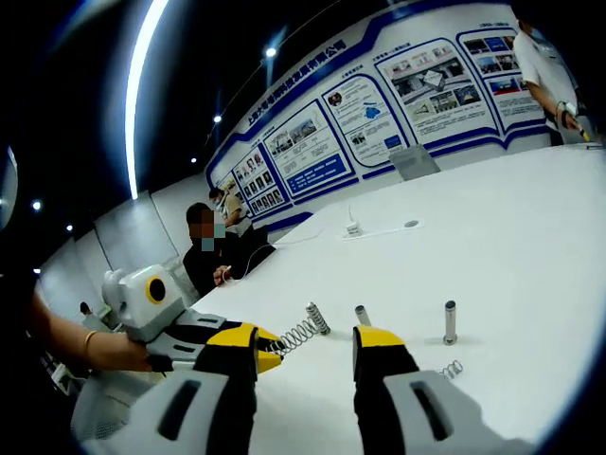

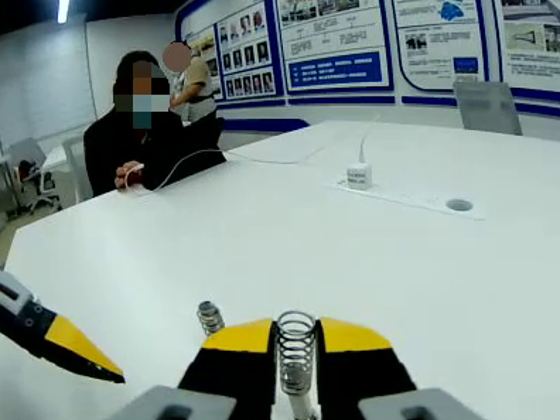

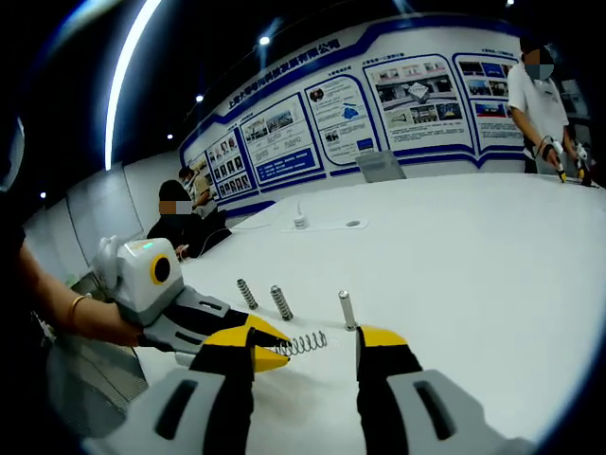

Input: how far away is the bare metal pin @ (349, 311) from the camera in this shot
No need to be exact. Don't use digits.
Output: Twenty-two centimetres.
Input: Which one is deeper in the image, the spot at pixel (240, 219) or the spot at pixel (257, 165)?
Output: The spot at pixel (240, 219).
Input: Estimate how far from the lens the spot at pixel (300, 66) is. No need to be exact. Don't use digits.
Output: One hundred eighty-one centimetres.
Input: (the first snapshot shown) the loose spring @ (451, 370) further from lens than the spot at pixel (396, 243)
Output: No.
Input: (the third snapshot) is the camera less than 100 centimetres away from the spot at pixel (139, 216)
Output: No.
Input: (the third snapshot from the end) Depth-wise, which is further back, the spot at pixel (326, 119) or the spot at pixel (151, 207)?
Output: The spot at pixel (151, 207).
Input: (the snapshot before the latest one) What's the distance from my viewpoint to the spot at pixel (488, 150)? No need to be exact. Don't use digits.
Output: Fifty-nine centimetres.
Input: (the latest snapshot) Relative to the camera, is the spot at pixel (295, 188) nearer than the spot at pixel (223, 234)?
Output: No.
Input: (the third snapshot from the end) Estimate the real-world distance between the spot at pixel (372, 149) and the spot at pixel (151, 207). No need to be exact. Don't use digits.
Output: Four hundred sixty centimetres.
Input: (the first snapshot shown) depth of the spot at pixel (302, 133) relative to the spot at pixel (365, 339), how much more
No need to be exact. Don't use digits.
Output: Two hundred thirty-four centimetres.
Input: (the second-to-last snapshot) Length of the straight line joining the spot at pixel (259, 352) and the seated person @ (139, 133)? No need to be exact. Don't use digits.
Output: Ninety-five centimetres.
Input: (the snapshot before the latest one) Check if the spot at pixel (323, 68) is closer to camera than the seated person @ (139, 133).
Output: No.
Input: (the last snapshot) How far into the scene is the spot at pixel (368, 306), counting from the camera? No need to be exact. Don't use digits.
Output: Twenty-five centimetres.
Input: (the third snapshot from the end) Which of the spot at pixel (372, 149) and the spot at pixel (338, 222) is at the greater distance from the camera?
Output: The spot at pixel (372, 149).
